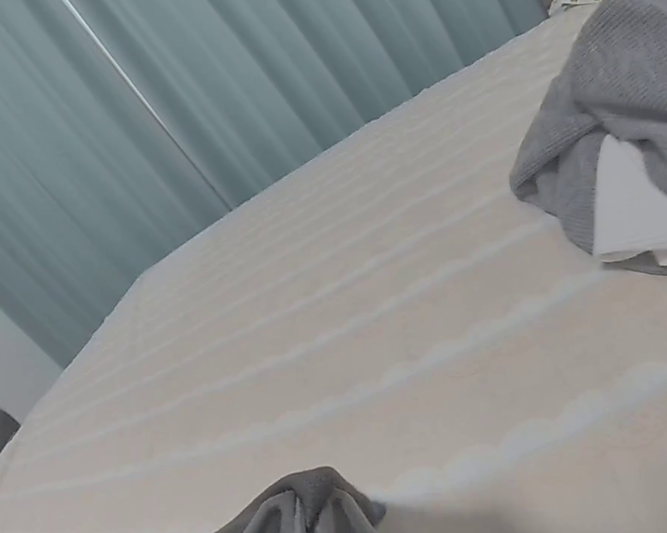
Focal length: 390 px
Which object has the greater depth, the point at (241, 12) or the point at (27, 292)?

The point at (27, 292)

How far back from the lens is the point at (139, 216)? In centimeters, please.

151.6 cm

The point at (402, 465): less than 40 cm from camera? Yes or no?

Yes

